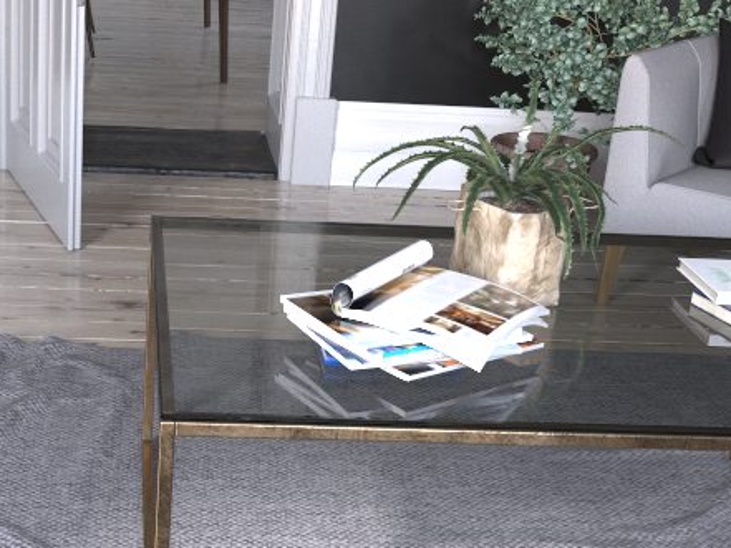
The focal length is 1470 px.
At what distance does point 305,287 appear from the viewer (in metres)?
2.84

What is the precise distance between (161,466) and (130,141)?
406cm

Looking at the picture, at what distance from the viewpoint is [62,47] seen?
15.2 feet

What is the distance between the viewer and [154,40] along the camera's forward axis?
8.70 m

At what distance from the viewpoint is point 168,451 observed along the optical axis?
87.4 inches

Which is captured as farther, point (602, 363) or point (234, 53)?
point (234, 53)

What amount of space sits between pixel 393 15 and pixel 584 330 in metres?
3.18

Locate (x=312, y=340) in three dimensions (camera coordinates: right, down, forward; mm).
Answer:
(-93, 116, 2564)

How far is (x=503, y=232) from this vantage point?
109 inches

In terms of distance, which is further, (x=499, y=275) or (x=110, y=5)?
(x=110, y=5)

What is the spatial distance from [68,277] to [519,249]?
2.12 m

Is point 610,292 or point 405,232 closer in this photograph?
point 610,292

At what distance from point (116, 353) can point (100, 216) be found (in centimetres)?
134

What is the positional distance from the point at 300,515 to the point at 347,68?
9.61 ft

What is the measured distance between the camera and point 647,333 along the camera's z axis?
109 inches

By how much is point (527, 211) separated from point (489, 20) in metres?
2.56

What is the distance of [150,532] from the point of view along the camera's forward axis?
2.94 m

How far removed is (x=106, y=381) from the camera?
3.72 m

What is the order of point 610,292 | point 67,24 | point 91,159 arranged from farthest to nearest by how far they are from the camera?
point 91,159
point 67,24
point 610,292

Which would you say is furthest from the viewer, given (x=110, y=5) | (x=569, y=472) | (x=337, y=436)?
(x=110, y=5)

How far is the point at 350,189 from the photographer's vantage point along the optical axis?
581cm

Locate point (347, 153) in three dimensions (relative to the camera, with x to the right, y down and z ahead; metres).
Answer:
(-0.07, -0.47, 5.82)

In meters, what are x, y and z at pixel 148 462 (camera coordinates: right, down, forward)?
(-0.49, 0.42, 3.25)
